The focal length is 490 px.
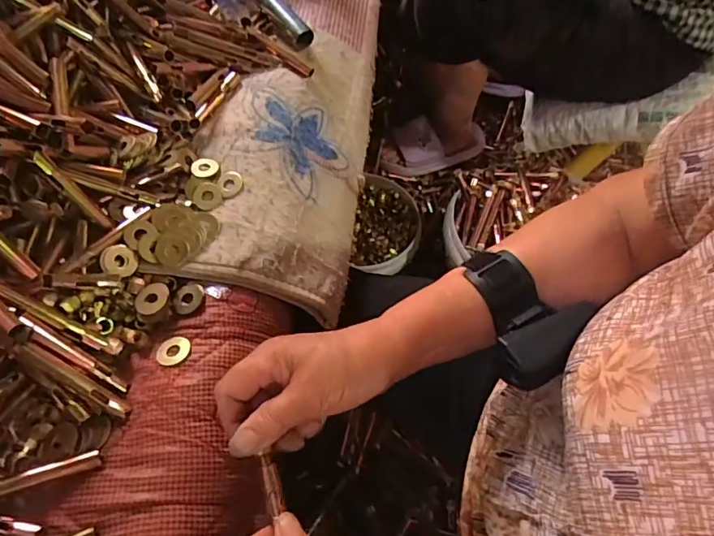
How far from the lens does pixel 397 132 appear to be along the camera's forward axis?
3.177ft

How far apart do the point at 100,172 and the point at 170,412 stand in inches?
7.68

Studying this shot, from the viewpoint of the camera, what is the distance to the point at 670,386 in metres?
0.224

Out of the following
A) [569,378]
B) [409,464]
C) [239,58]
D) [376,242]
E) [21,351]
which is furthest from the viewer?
[376,242]

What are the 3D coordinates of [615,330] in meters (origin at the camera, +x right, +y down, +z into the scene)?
(0.142, 0.034, 0.267)

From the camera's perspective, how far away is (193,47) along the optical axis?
1.608 ft

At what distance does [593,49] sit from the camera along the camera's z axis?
730mm

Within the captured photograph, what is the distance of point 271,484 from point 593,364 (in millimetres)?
197

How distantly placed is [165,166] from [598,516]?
1.294 feet

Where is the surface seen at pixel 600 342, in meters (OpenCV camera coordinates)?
(0.135, 0.041, 0.270)

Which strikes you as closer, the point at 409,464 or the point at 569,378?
the point at 569,378

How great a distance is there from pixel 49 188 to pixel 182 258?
4.19 inches

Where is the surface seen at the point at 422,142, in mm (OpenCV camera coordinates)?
(131, -251, 971)

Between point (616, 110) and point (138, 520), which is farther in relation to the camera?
point (616, 110)

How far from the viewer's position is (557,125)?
34.09 inches

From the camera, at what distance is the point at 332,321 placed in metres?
0.429

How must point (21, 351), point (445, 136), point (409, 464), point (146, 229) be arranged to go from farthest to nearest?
point (445, 136) > point (409, 464) > point (146, 229) > point (21, 351)

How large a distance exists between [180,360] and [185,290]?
59mm

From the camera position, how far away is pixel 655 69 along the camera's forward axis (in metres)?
0.752

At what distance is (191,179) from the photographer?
430 mm

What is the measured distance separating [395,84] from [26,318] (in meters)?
1.007

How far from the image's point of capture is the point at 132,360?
0.363 meters
